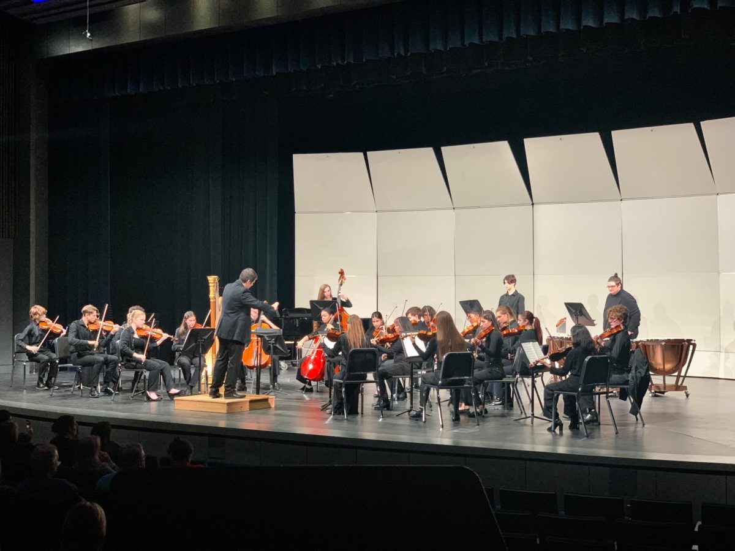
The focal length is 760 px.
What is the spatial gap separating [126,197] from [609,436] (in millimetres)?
10184

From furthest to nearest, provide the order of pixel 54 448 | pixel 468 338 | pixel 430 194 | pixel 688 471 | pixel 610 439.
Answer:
pixel 430 194 > pixel 468 338 > pixel 610 439 > pixel 688 471 > pixel 54 448

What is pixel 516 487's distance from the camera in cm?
557

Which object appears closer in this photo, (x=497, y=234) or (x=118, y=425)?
(x=118, y=425)

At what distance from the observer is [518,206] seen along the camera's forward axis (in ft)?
39.7

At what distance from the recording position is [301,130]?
43.0 feet

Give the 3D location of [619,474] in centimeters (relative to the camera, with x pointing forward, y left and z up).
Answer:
(525, -173, -137)

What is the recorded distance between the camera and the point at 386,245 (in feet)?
42.8

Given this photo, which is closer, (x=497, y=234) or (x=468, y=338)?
(x=468, y=338)

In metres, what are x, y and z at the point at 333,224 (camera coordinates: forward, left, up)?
(13.20, 0.59, 0.88)

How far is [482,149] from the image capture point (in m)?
12.0

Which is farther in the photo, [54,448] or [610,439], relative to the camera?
[610,439]

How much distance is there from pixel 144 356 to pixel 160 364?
300 mm

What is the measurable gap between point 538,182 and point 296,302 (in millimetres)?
4495

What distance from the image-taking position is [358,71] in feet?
34.7

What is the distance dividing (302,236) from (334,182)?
3.55 ft

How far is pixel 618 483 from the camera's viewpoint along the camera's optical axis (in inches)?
206

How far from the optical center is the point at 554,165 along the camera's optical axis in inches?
457

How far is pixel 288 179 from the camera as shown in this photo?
13367 mm

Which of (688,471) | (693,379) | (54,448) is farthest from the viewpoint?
(693,379)

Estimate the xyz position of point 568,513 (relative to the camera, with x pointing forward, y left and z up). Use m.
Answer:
(4.05, -1.07, -1.26)

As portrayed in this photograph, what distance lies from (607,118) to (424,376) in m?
5.55

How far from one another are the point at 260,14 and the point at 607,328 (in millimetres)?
6003
